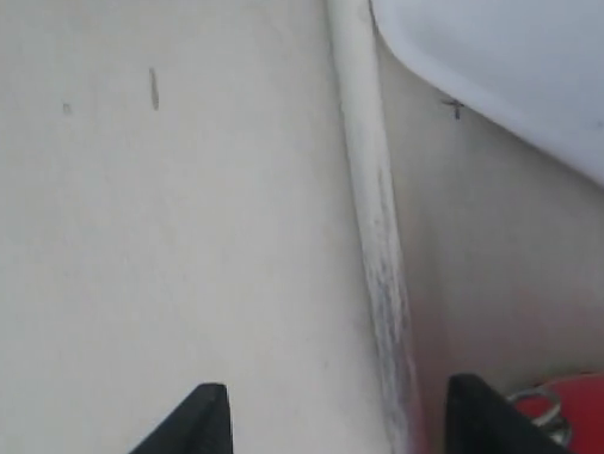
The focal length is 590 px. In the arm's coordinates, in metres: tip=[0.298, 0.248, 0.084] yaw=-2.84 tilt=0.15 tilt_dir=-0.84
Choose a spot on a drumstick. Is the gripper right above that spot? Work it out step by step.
Drumstick: at (375, 246)
Where the gripper would land: (346, 288)
Offset right in the picture ≈ 0.011 m
Offset up in the picture ≈ 0.018 m
Picture right, in the arm's axes = (cos(yaw), sin(yaw)) = (cos(-2.84), sin(-2.84)) = (-0.955, -0.297)
Picture up, in the arm's axes = (-sin(yaw), cos(yaw)) = (0.297, -0.955)
Move = offset right × picture right + offset up × picture up = 0.011 × (-0.955, -0.297) + 0.018 × (0.297, -0.955) = (-0.005, -0.020) m
Goal = tip + move = (0.298, 0.248) + (-0.005, -0.020) = (0.293, 0.228) m
Distance to move = √((-0.005)² + (-0.020)²) = 0.021 m
Lined up (within 0.02 m)? 0.021 ≥ 0.02, so no
